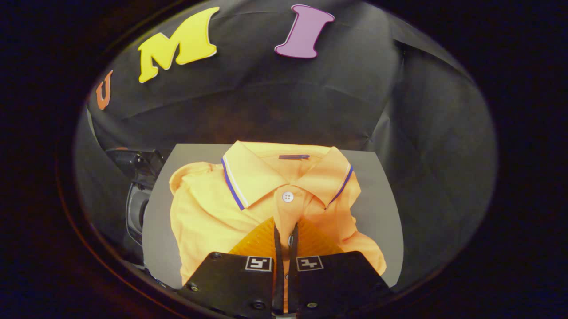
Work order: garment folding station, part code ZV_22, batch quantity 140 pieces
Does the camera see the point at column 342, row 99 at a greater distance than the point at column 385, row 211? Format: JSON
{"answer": true}

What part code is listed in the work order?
ZV_22

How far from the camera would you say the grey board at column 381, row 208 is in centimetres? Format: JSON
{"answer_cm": 14.3}

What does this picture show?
A wrist or gripper camera looks down at a yellow-orange collared shirt on a grey board, with colourful letters on dark fabric behind it.

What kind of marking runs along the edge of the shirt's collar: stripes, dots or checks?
Stripes

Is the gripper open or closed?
The gripper looks nearly closed, with just a narrow gap between its jaws.

